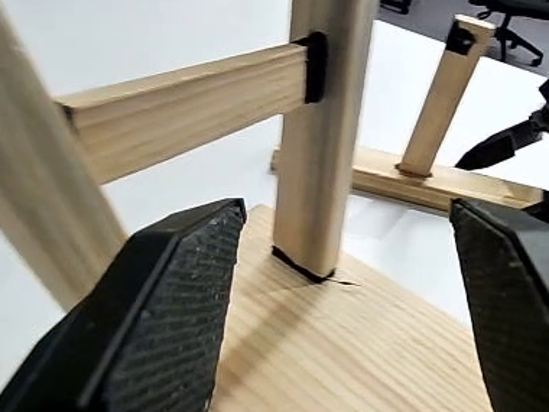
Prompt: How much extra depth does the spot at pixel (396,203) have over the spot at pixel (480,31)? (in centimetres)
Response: approx. 8.4 cm

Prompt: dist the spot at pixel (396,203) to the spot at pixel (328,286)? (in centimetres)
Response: approx. 12.8 cm

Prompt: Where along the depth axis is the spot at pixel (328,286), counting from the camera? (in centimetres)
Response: approx. 23.4 cm

